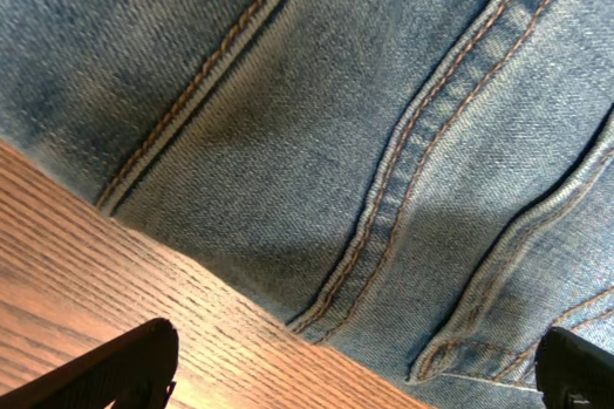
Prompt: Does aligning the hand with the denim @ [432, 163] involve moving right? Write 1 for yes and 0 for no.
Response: 1

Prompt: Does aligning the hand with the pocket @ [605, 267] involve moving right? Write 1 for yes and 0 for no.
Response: 1

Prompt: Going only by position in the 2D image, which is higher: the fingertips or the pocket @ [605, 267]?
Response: the pocket @ [605, 267]

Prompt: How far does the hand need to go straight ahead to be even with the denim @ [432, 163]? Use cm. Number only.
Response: 4.2

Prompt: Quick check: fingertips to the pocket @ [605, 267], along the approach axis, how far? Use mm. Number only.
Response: 44

